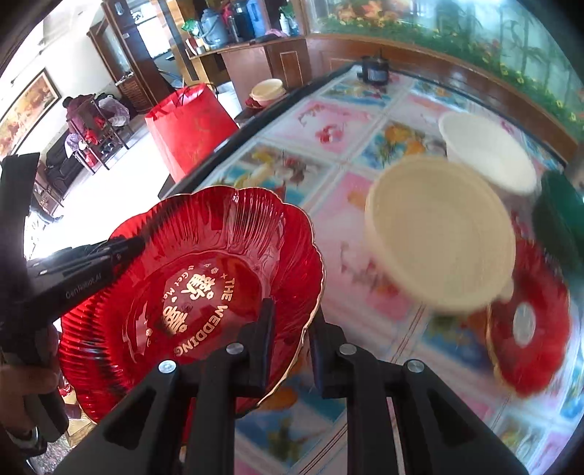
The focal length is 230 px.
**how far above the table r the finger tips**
54 millimeters.

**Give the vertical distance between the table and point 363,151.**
0 millimeters.

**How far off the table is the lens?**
184 millimeters.

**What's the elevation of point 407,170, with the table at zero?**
43 millimeters.

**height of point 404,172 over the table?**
42 millimeters.

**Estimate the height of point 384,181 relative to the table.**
45 millimeters.

